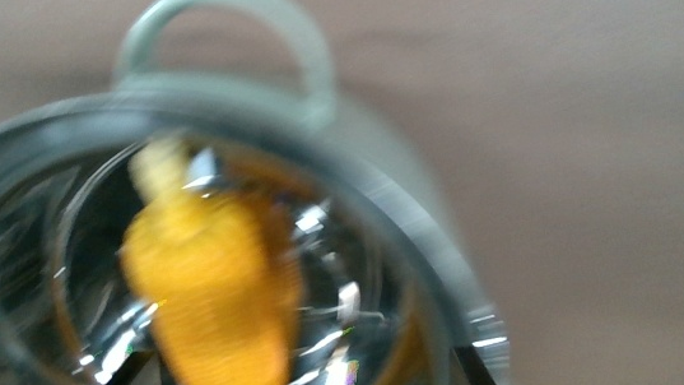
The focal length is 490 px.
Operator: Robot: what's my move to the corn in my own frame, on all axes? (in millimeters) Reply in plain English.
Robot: The move is 36 mm to the left, 2 mm up and 29 mm forward.
